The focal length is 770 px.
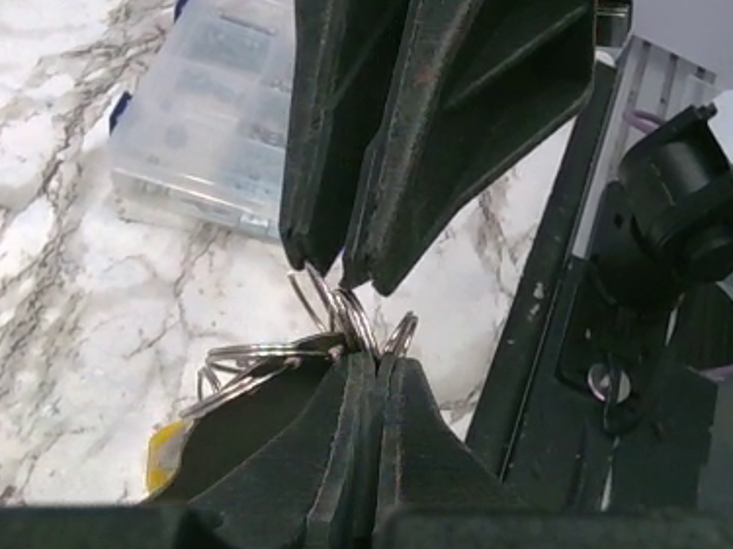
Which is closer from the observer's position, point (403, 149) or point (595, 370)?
point (403, 149)

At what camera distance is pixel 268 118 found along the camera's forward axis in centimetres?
52.3

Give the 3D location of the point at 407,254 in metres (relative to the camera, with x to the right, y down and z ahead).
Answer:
(0.008, -0.004, 0.150)

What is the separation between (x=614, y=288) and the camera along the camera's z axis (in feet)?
1.720

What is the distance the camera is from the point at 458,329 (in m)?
0.506

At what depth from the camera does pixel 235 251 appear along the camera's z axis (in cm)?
50.0

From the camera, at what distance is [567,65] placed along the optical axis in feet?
0.571

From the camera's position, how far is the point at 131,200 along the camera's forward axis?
501 mm

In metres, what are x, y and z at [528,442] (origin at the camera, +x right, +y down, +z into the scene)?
(0.101, 0.105, 0.472)

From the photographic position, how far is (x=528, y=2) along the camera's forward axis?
6.31 inches

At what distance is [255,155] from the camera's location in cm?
50.1

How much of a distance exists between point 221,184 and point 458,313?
6.87 inches

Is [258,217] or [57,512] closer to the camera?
[57,512]

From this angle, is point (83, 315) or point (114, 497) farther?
point (83, 315)

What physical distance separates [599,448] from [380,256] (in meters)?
0.381

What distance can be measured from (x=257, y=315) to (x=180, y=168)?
0.337 ft

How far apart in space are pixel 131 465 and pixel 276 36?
1.062ft

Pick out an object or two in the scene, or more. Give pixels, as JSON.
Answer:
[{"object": "keyring", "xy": [264, 354]}, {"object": "yellow key", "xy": [169, 456]}, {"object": "clear box", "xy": [204, 102]}]
